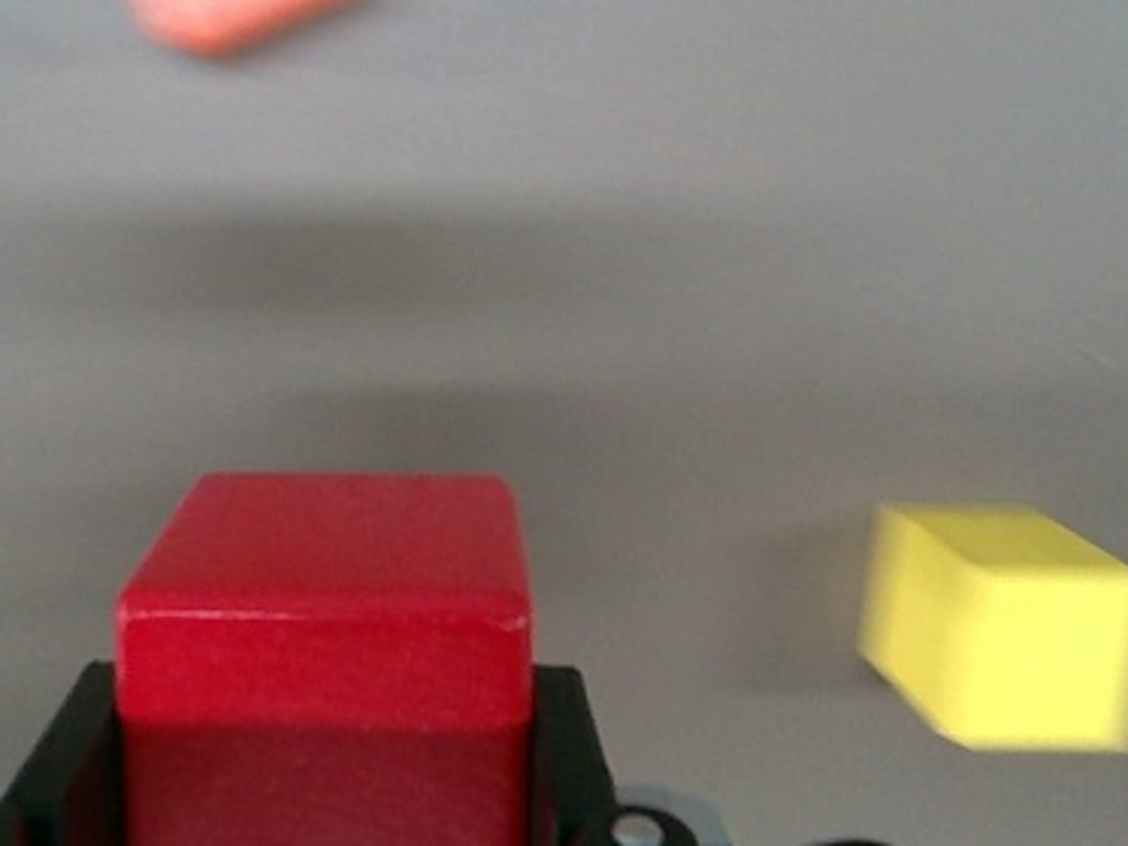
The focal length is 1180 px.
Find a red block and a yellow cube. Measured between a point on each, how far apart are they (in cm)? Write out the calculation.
Red block: at (328, 756), depth ≈ 14.1 cm
Yellow cube: at (1011, 626), depth ≈ 30.2 cm
Gap across the image ≈ 17.0 cm
Depth gap = 30.2 − 14.1 = 16.1 cm
Straight-line distance = √(gap across the image² + depth gap²) = √(17.0² + 16.1²) = 23.4 cm
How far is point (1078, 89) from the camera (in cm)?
32.3
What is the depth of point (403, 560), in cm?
15.0
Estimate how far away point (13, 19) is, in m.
0.29
